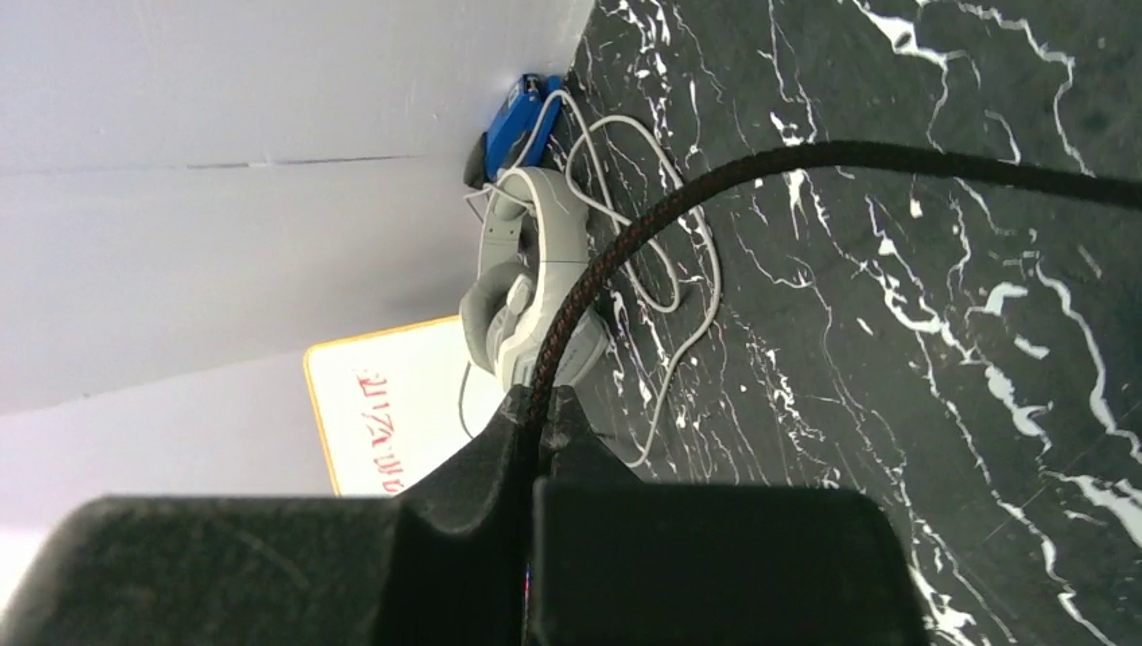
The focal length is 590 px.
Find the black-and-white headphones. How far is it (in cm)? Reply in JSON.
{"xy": [513, 299], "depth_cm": 46.4}
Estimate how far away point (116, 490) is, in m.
0.717
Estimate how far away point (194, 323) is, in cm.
69.1
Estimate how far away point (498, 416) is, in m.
0.118
